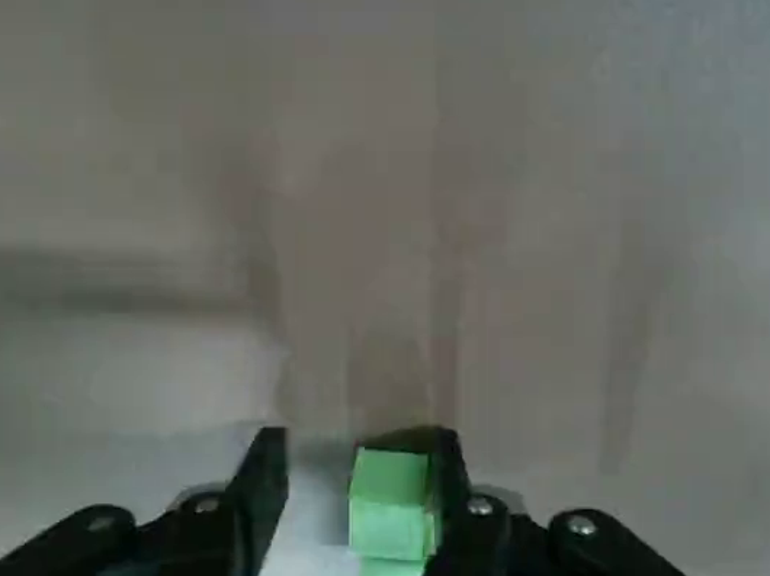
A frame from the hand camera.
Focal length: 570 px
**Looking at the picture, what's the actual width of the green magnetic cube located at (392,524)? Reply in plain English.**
Close to 0.8 inches.

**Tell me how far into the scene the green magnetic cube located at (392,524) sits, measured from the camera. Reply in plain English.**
It's about 5.5 inches away.

